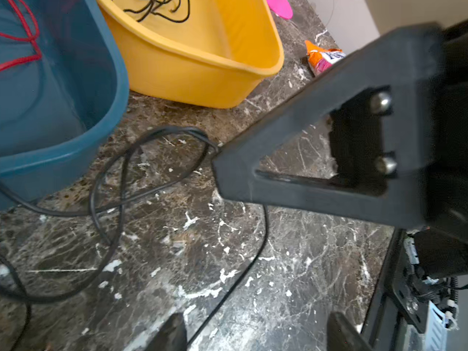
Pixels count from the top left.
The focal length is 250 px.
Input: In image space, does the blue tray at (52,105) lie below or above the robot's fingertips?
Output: above
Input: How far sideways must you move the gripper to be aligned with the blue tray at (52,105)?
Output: left: 130 mm
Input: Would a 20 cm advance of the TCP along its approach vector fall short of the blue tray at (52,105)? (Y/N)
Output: N
